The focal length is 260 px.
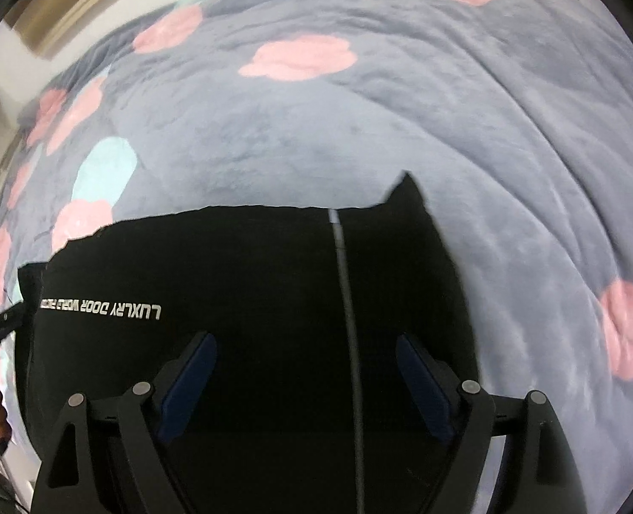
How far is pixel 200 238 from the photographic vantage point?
0.155 metres

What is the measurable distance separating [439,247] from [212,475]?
0.183 meters

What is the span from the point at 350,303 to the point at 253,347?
57 millimetres

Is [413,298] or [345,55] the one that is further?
[345,55]

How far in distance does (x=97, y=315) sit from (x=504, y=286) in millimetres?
299

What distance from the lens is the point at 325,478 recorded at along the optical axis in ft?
0.314

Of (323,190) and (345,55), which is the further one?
(345,55)

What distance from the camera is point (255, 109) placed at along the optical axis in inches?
9.95

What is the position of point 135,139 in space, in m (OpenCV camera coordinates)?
(-0.261, -0.174, 0.284)

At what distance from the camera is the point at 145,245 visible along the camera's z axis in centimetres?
15.2

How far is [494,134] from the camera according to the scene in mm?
200

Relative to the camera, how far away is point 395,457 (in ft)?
0.332

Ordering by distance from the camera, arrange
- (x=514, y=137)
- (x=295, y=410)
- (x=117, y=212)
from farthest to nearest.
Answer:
(x=117, y=212) > (x=514, y=137) > (x=295, y=410)

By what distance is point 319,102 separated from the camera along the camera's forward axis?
245mm

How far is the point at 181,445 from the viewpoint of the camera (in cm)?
9.9

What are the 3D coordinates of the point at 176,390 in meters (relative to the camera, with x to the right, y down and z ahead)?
(-0.048, 0.046, 0.072)

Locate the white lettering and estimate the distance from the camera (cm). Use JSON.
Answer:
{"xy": [103, 309], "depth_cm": 13.1}

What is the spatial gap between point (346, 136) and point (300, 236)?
127 mm
